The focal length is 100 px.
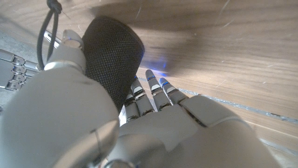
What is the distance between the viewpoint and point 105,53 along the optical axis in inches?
4.04

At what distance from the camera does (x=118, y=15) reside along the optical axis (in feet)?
0.356

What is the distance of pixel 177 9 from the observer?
8.1 centimetres

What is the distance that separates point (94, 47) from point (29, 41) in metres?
0.630

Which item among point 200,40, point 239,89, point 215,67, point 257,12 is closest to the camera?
point 257,12

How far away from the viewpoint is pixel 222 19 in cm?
7.5

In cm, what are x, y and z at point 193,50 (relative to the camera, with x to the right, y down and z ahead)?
(5.1, -3.6, 11.4)

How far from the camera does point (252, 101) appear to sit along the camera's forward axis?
16.0 cm

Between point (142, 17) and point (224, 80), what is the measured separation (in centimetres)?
12.7

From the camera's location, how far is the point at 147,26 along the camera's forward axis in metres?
0.110

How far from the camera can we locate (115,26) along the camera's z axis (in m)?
0.109

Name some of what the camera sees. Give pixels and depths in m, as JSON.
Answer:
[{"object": "speaker", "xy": [113, 55], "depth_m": 0.105}]

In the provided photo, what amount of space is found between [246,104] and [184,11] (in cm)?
18.5

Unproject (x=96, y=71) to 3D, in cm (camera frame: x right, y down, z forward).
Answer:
(-4.8, -1.3, 10.0)

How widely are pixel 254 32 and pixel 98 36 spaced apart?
12.9 cm

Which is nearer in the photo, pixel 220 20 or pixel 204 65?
pixel 220 20

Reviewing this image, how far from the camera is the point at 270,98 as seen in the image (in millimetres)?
135

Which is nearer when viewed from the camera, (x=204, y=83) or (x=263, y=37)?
(x=263, y=37)
